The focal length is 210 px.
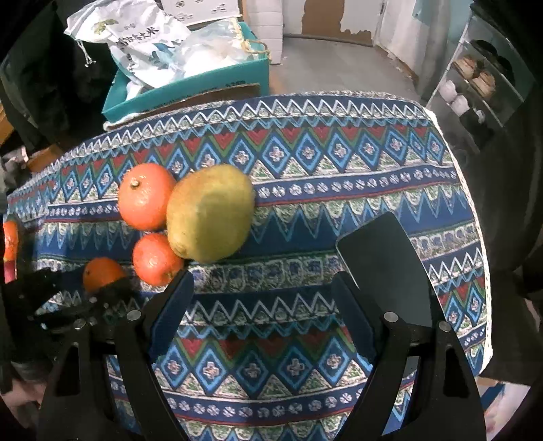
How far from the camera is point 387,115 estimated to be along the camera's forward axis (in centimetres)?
20.8

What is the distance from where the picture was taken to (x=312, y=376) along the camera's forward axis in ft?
0.452

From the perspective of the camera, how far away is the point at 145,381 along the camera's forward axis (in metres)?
0.041

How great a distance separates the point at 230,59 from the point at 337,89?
688 millimetres

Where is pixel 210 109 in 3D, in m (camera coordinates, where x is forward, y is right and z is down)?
(0.214, -0.060, -0.127)

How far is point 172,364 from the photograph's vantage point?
146mm

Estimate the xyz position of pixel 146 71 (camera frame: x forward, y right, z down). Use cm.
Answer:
(31.8, -25.3, -32.4)

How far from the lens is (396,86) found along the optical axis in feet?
2.724

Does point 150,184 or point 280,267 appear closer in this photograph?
point 150,184

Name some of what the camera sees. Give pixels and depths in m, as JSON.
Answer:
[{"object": "black phone", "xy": [384, 268], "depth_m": 0.164}]

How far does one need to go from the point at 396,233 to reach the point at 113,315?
300mm

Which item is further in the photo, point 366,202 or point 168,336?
point 366,202

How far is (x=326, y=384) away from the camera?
13.3 cm

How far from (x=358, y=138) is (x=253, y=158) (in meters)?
0.125

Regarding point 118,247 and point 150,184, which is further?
point 118,247

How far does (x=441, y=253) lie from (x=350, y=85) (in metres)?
0.976

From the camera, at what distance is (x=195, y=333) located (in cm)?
16.1

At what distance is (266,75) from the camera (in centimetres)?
34.1
